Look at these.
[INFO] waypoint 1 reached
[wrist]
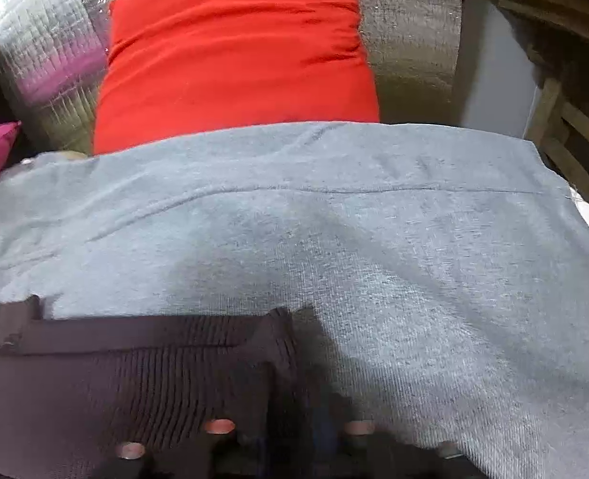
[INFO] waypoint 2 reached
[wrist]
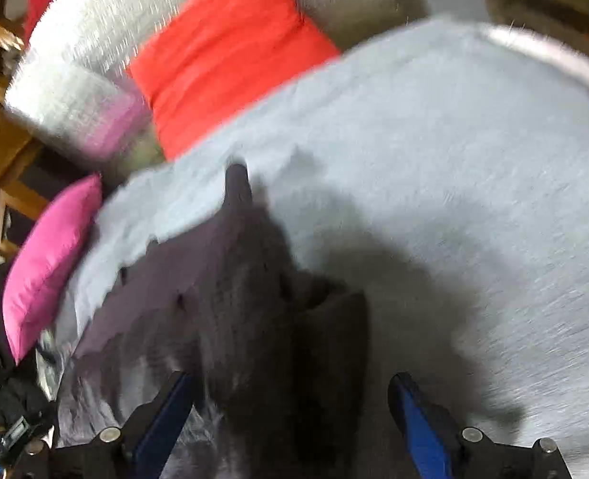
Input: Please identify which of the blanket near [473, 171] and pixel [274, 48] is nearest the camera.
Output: Looks like the blanket near [473, 171].
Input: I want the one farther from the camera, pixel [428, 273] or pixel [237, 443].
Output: My answer is pixel [428, 273].
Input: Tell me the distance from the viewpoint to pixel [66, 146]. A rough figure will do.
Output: 69 cm or so.
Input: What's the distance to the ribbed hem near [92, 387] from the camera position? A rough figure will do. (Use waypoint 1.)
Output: Approximately 11 cm.
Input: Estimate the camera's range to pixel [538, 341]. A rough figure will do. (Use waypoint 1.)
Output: I'd estimate 11 cm.
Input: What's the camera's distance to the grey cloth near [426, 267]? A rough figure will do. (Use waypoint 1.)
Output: About 15 cm.
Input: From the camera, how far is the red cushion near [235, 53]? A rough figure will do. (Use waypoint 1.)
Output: About 30 cm.
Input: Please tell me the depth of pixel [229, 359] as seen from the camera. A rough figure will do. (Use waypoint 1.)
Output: Estimated at 12 cm.
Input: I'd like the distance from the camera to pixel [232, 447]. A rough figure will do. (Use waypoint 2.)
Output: Depth: 8 cm.
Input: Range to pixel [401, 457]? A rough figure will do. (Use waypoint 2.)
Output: Maybe 9 cm.
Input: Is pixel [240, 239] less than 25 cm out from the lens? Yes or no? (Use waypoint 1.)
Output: Yes
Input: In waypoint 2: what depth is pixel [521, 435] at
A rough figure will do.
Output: About 6 cm.
